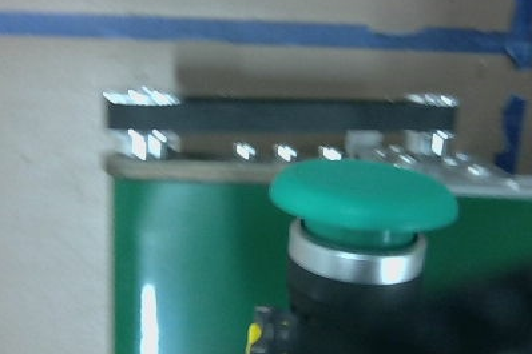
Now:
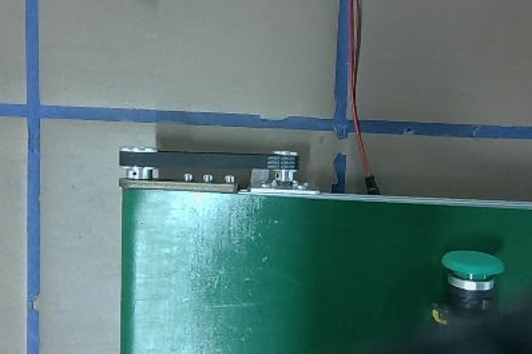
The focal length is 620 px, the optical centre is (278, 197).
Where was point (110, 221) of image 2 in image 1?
[93, 218]
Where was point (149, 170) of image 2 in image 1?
[164, 139]
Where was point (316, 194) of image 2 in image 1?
[511, 191]
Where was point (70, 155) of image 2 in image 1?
[16, 100]
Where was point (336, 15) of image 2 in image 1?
out of view
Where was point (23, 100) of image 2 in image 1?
out of view
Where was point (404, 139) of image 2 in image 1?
out of view
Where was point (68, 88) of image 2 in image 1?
out of view
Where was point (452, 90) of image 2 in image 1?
out of view
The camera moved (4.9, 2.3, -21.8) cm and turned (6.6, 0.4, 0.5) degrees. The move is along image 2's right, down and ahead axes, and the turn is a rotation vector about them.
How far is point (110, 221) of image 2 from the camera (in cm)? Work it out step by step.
Same point in image 1: (93, 218)
Lens distortion: small
Corrected for the turn = (93, 218) rotated by (-6.6, -0.4, -0.5) degrees = (87, 292)
Parallax in y = 292 − 221 = 71 px
Pixels from centre = 292 − 197 = 95 px
Depth = (focal length × move down − pixels from centre × move ahead) ÷ parallax = (620 × 2.3 − 95 × (-21.8)) ÷ 71 = (1426 − (-2071)) ÷ 71 = 3497 ÷ 71 = 49.3 cm
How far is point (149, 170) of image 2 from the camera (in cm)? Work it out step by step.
Same point in image 1: (164, 139)
Lens distortion: small
Corrected for the turn = (164, 139) rotated by (-6.6, -0.4, -0.5) degrees = (160, 212)
Parallax in y = 212 − 170 = 42 px
Pixels from centre = 212 − 197 = 15 px
Depth = (focal length × move down − pixels from centre × move ahead) ÷ parallax = (620 × 2.3 − 15 × (-21.8)) ÷ 42 = (1426 − (-327)) ÷ 42 = 1753 ÷ 42 = 41.7 cm
